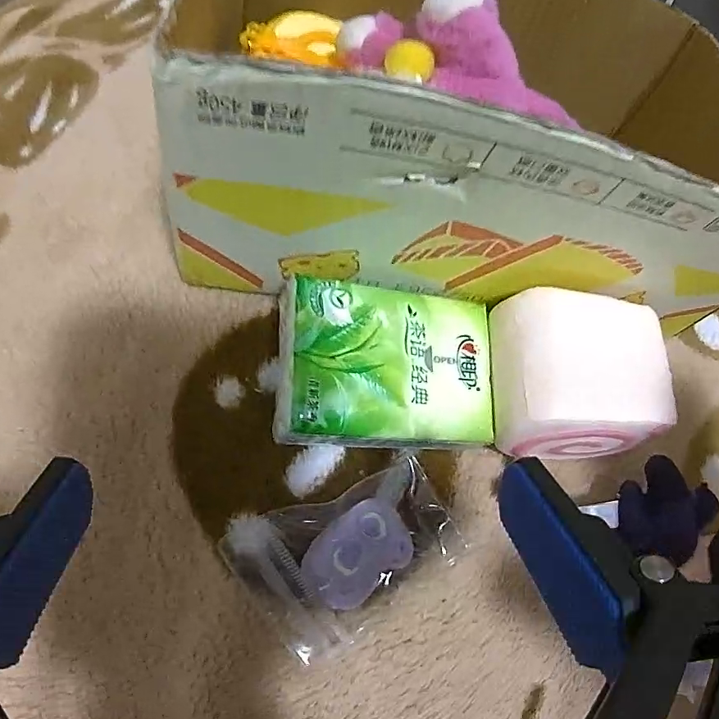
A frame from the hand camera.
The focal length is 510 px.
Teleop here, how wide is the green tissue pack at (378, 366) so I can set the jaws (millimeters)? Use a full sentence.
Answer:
The width of the green tissue pack at (378, 366) is 52 mm.
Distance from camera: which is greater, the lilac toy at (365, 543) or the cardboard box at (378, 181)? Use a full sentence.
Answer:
Comparing how far the lilac toy at (365, 543) and the cardboard box at (378, 181) are from the camera, the farther is the lilac toy.
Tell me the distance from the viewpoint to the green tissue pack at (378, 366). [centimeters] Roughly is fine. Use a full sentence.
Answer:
The green tissue pack at (378, 366) appears at a camera distance of 16 cm.
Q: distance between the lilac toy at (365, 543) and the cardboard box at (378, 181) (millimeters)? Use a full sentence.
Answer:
Measured point to point, the lilac toy at (365, 543) and the cardboard box at (378, 181) are 118 mm apart.
